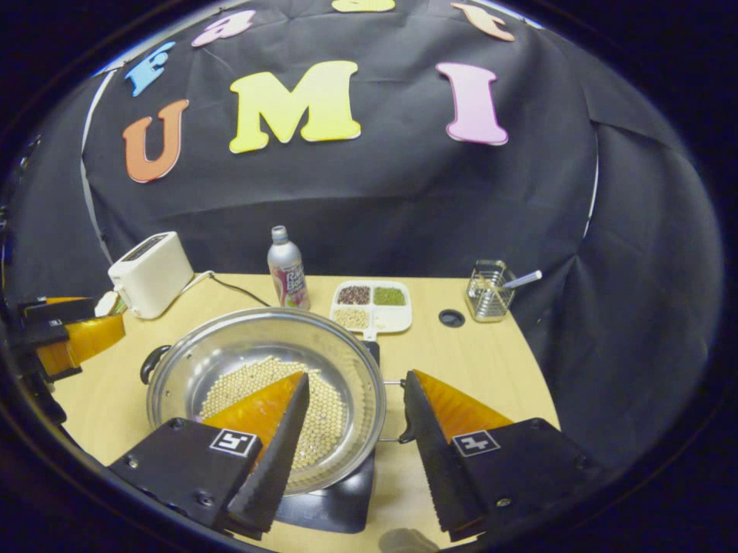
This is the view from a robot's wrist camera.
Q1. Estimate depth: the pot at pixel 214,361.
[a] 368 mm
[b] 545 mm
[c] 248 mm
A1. [c]

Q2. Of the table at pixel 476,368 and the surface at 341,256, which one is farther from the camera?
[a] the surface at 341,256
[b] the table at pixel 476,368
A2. [a]

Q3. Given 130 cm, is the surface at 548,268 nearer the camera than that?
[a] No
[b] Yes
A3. [b]

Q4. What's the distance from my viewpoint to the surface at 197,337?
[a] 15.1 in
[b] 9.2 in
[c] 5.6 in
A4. [b]

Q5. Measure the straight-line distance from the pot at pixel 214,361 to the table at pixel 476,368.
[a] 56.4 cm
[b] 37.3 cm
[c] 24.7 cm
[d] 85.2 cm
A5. [b]

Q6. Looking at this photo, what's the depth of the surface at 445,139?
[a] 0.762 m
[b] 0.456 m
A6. [b]

